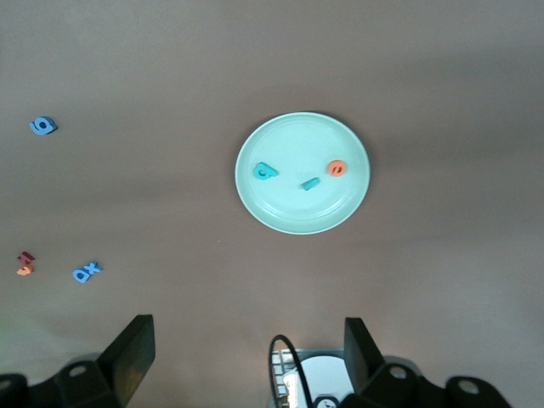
Q1. I need to know: is the spot at pixel [196, 266] over 100 centimetres from the camera?
1) Yes
2) No
A1. 2

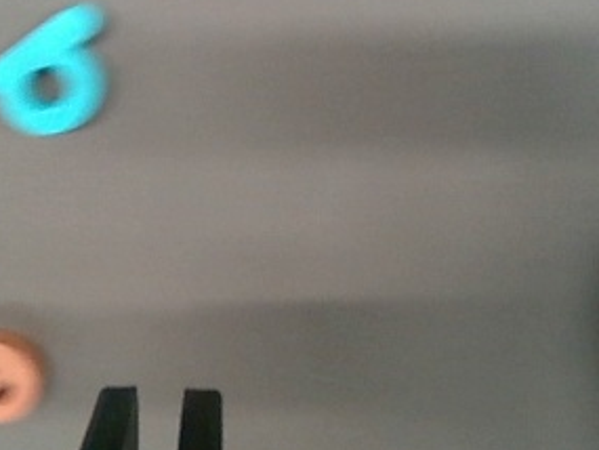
Q2. I need to know: is the spot at pixel [410, 19] over 10 centimetres from the camera?
1) No
2) Yes
A2. 2

